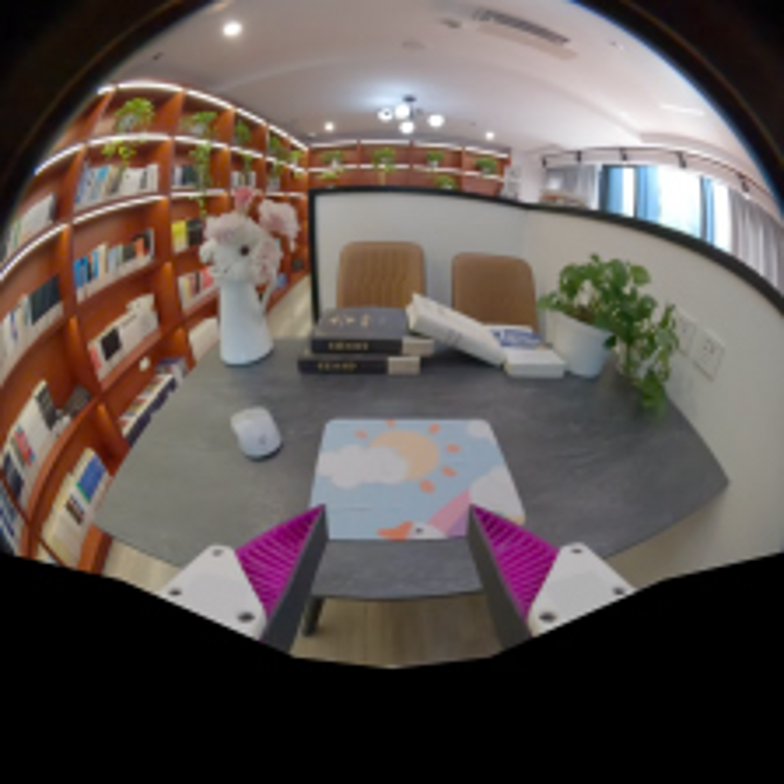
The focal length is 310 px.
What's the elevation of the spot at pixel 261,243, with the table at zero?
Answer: 25.7 cm.
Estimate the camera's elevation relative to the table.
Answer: 30.6 cm.
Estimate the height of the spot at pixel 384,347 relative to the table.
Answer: 4.7 cm.
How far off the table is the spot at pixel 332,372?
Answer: 0.0 cm.
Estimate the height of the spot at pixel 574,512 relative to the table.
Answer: 0.0 cm.
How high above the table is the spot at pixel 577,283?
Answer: 20.8 cm.
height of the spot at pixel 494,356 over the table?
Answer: 2.5 cm.
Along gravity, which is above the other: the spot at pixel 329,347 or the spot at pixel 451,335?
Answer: The spot at pixel 451,335.
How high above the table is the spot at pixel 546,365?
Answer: 2.5 cm.
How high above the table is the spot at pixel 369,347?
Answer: 4.7 cm.
